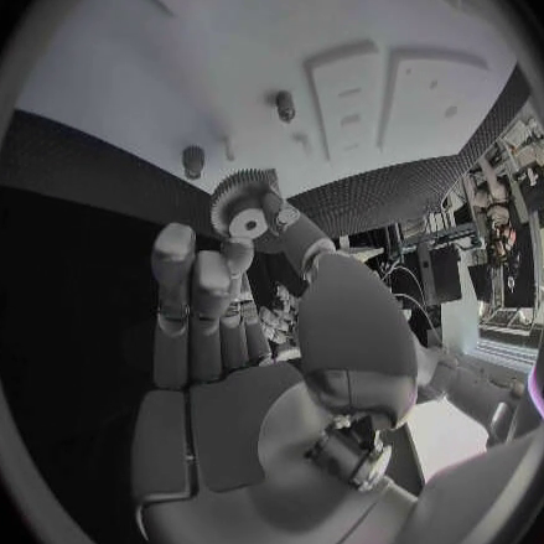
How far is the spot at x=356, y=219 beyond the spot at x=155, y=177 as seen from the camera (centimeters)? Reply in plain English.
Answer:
By about 28.0 centimeters.
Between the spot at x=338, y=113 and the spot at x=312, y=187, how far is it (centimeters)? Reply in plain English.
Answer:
Roughly 13.6 centimeters.
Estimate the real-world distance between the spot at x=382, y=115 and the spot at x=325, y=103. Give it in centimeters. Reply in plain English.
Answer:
I'd say 6.4 centimeters.
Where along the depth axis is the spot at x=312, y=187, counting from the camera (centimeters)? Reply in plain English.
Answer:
The camera is 24.7 centimeters from the spot at x=312, y=187.
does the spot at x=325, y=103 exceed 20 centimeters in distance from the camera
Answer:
no
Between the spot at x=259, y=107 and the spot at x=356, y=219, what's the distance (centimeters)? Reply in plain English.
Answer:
approx 41.5 centimeters
